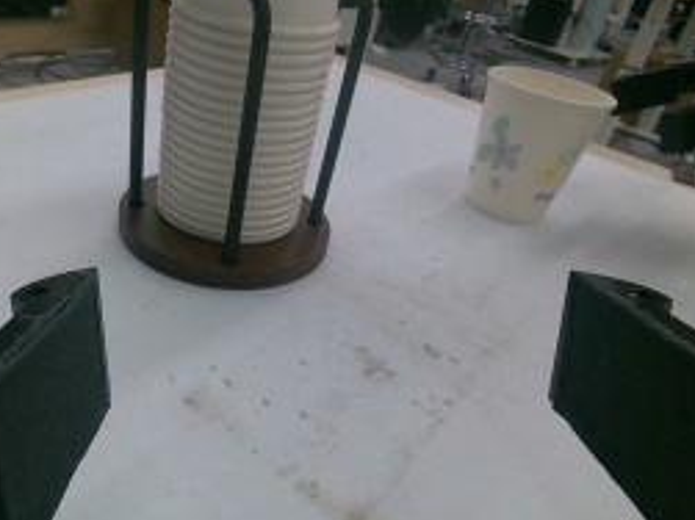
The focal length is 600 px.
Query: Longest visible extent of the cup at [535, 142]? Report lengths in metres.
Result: Best guess, 0.097 metres.
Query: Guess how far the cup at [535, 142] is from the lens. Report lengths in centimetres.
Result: 34.9 centimetres from the camera.
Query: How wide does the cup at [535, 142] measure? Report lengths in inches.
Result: 2.3 inches wide.
